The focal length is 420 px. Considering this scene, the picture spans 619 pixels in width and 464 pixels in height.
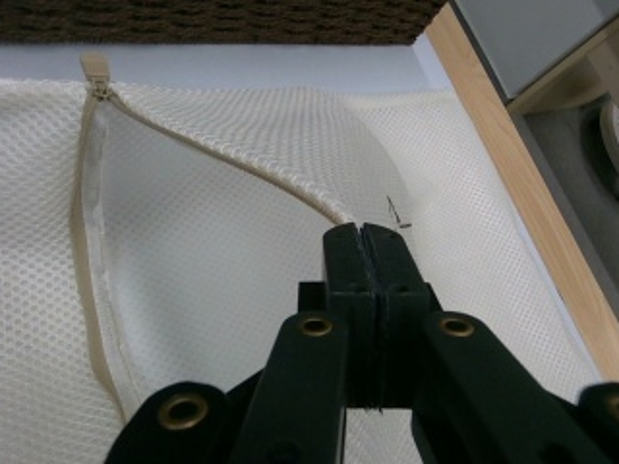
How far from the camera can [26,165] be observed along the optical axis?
0.667ft

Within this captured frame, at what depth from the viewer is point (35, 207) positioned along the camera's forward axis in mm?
203

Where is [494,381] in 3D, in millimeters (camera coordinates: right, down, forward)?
(27, 22, 59)

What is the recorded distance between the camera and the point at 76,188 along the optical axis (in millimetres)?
211

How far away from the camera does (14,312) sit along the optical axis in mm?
188

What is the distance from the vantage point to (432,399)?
7.0cm

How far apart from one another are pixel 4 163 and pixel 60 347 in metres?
0.090

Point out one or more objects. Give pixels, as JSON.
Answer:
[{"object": "zipper tape", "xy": [233, 159]}]

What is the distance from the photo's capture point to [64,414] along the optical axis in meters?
0.183

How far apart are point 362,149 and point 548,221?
0.223 meters

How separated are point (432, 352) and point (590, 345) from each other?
38.2 centimetres

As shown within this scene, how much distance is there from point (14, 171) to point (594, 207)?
173.9 cm

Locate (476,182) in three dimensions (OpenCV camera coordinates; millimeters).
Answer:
(136, -40, 337)

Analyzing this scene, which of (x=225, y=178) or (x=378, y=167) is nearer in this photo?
(x=225, y=178)

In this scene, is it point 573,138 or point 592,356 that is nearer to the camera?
point 592,356

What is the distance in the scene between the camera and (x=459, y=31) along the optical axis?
45.5cm

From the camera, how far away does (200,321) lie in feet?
0.717
